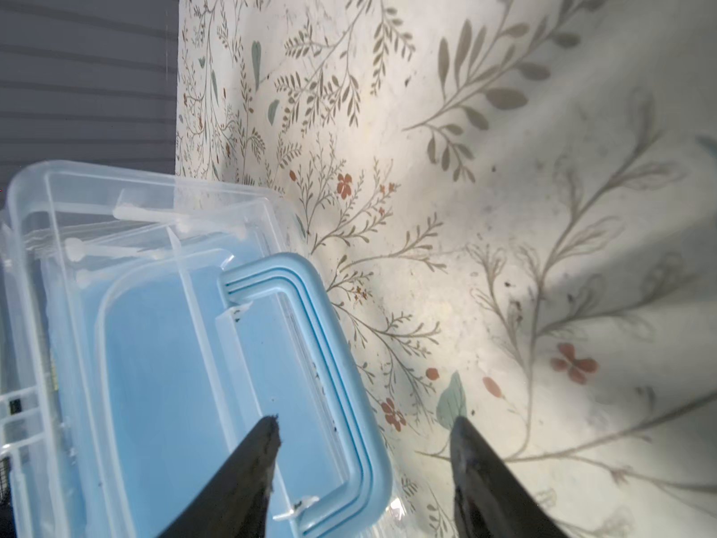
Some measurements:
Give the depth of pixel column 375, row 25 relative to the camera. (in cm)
12.7 cm

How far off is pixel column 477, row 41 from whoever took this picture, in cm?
9.5 cm

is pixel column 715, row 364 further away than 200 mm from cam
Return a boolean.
false

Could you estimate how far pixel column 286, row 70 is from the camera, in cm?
19.3 cm

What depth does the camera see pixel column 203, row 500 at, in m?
0.065 m

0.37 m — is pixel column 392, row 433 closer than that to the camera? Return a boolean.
true

